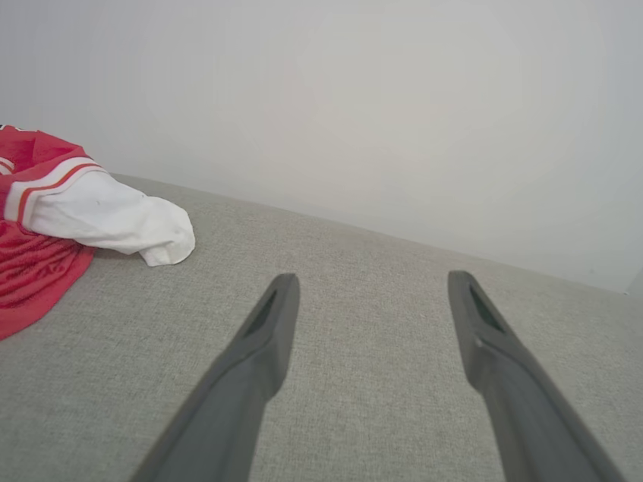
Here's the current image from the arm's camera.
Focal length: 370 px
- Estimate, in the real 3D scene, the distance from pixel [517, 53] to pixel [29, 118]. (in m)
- around 0.697 m
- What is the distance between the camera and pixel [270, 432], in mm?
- around 224 mm
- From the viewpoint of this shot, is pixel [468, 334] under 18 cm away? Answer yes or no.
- yes
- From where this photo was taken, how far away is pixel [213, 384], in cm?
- around 7.2 cm
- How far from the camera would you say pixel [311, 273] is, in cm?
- around 34.8 cm
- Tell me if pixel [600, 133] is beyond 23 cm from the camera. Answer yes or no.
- yes
